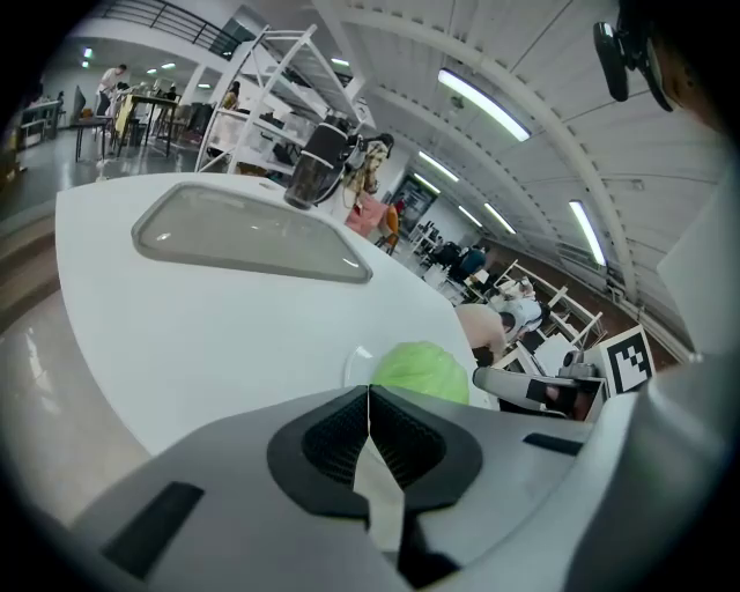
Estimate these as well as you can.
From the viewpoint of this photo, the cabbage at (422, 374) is 12.5 centimetres away.
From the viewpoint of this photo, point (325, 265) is 27.1 centimetres away.
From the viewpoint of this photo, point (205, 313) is 11.3 centimetres away.
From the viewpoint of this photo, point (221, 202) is 23.1 centimetres away.
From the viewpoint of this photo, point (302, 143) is 157.5 centimetres away.
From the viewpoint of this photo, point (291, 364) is 13.3 centimetres away.
